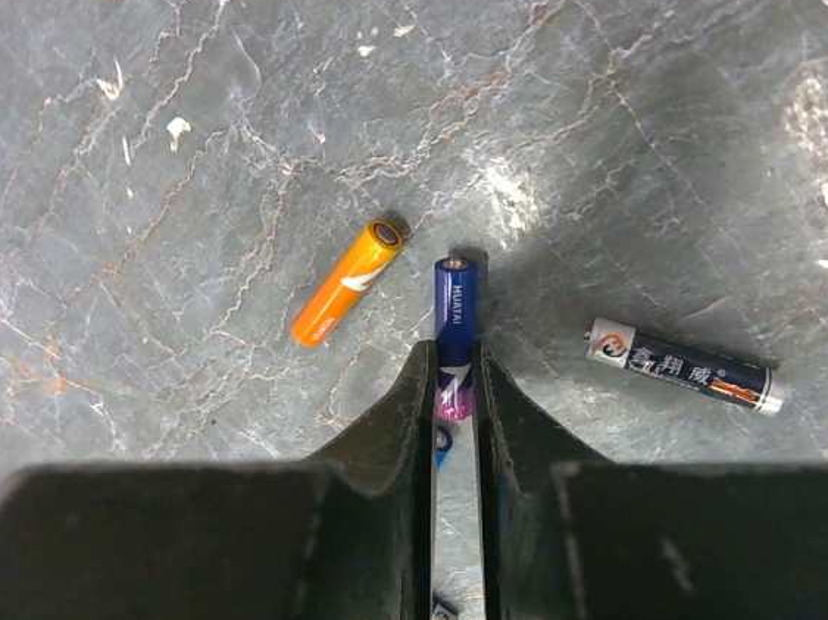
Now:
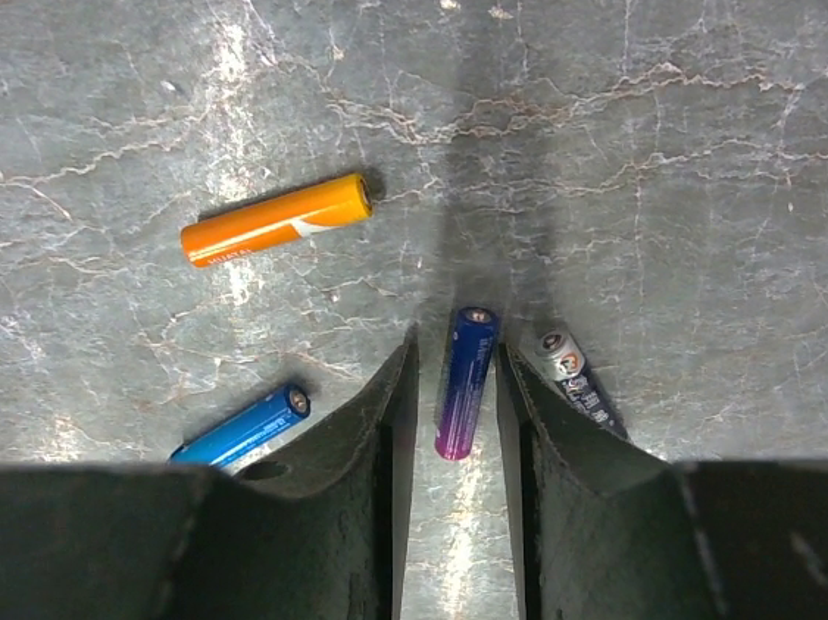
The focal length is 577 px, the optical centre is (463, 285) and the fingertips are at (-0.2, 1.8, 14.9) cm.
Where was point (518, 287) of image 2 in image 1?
[565, 255]
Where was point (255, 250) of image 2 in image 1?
[338, 317]
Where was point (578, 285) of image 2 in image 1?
[624, 226]
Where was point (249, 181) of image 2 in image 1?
[320, 265]
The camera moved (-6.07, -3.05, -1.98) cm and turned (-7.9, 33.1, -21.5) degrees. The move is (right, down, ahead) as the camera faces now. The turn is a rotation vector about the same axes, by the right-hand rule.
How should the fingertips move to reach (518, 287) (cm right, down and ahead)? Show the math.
In image 1: (565, 255)
Lens distortion: small
Corrected for the turn = (565, 255) rotated by (7.9, -33.1, 21.5) degrees = (245, 145)
Shift in x = 245 - 518 = -273 px
Pixels from centre = 245 - 463 = -218 px
Depth = (focal length * move right - pixels from centre * move ahead) / shift = (577 * (-6.07) - (-218) * (-1.98)) / (-273) = (-3502.39 - 431.64) / (-273) = -3934.03 / (-273) = 14.4 cm
Right of the camera = (x - centre x) * depth / focal length = (518 - 463) * 14.4 / 577 = 1.4 cm
Down from the camera = (y - centre y) * depth / focal length = (287 - 285) * 14.4 / 577 = 0.0 cm
Offset = (right, down, depth) - fingertips = (1.4, 0.0, 14.4) - (-0.2, 1.8, 14.9) = (1.6, -1.8, -0.5) cm
Would closing now pinch that exact spot? maybe
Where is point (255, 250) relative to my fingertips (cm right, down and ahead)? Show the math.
In image 1: (338, 317)
Lens distortion: small
Corrected for the turn = (338, 317) rotated by (7.9, -33.1, 21.5) degrees = (-101, 85)
Shift in x = -101 - 255 = -356 px
Pixels from centre = -101 - 463 = -564 px
Depth = (focal length * move right - pixels from centre * move ahead) / shift = (577 * (-6.07) - (-564) * (-1.98)) / (-356) = (-3502.39 - 1116.72) / (-356) = -4619.11 / (-356) = 13.0 cm
Right of the camera = (x - centre x) * depth / focal length = (255 - 463) * 13.0 / 577 = -4.7 cm
Down from the camera = (y - centre y) * depth / focal length = (250 - 285) * 13.0 / 577 = -0.8 cm
Offset = (right, down, depth) - fingertips = (-4.7, -0.8, 13.0) - (-0.2, 1.8, 14.9) = (-4.5, -2.6, -1.9) cm
Would closing now pinch that exact spot? no
